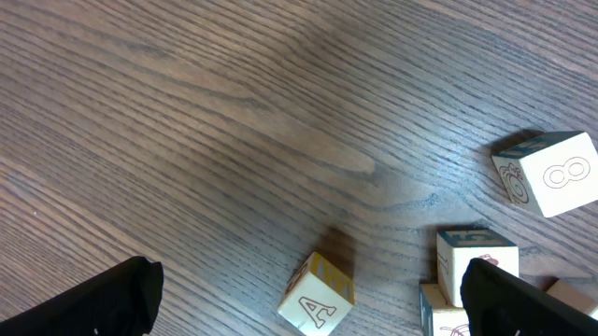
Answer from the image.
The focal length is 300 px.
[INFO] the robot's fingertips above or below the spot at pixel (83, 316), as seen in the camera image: above
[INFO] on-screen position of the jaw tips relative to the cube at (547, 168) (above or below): below
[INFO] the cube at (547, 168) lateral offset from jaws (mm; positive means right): +113
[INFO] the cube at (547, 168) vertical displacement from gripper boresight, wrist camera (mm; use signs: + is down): -12
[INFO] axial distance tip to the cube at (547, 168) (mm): 53
